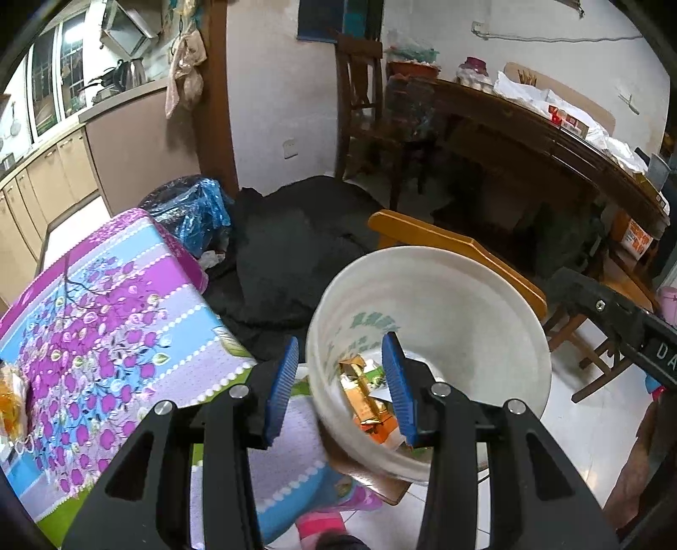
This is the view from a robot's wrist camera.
**Question:** Which is at a greater distance from the camera, the white plastic bucket located at (466, 305) or the blue bag located at (191, 212)?
[a] the white plastic bucket
[b] the blue bag
**Answer:** b

**Question:** For the log: distance between pixel (243, 111) and the blue bag located at (191, 212)?
[a] 10.2 cm
[b] 47.0 cm
[c] 21.9 cm
**Answer:** b

**Question:** Give me the direct distance from the white plastic bucket located at (466, 305) to pixel (352, 180).
[a] 73.9 cm
[b] 142.3 cm
**Answer:** b

**Question:** Depth-wise, which is further back, the dark cloth located at (296, 246) or pixel (328, 80)?
[a] pixel (328, 80)
[b] the dark cloth located at (296, 246)
**Answer:** a

